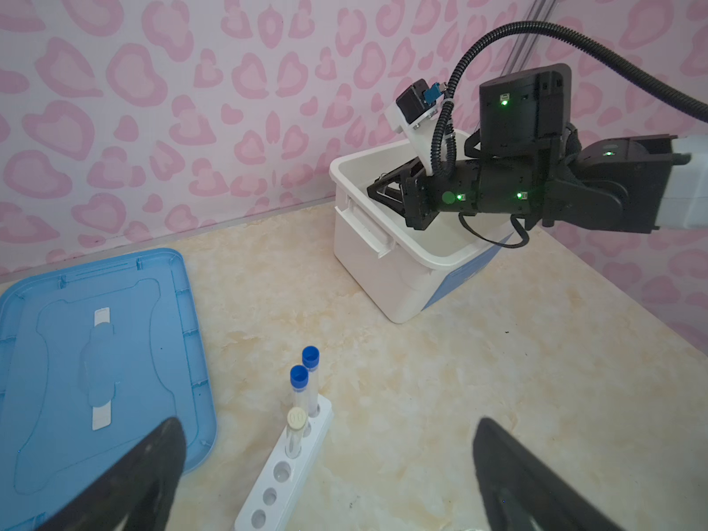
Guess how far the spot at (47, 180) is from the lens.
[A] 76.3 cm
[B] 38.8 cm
B
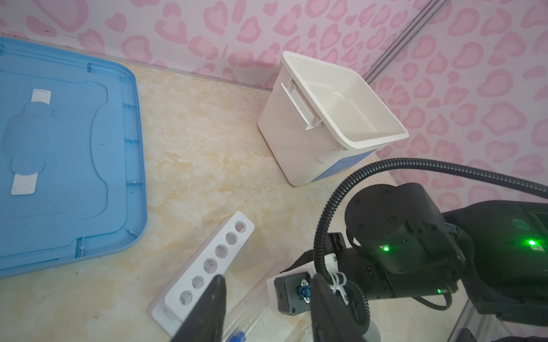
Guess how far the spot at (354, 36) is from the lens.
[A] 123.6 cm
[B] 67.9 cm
B
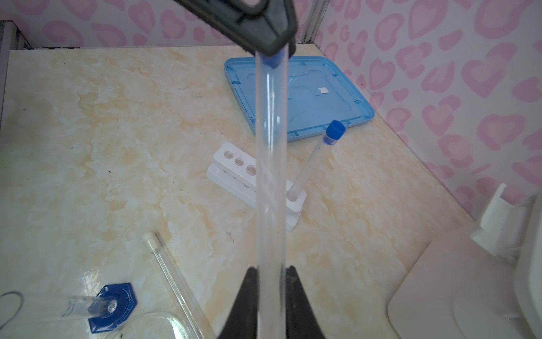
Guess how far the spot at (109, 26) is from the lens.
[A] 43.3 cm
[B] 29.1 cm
A
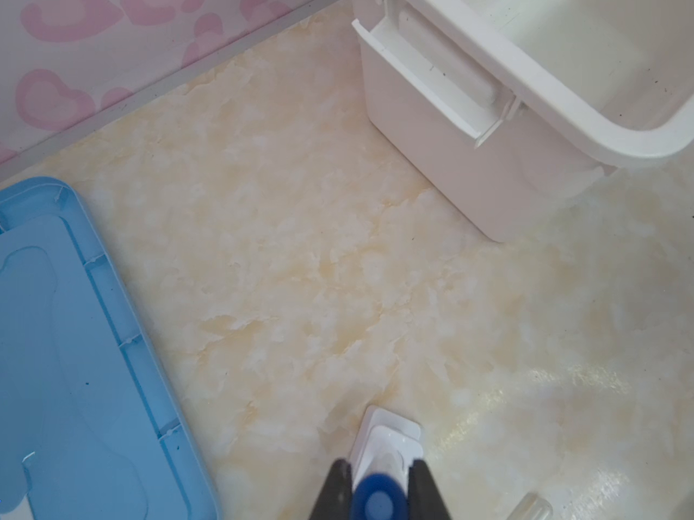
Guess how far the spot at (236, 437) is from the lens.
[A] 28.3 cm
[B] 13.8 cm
A
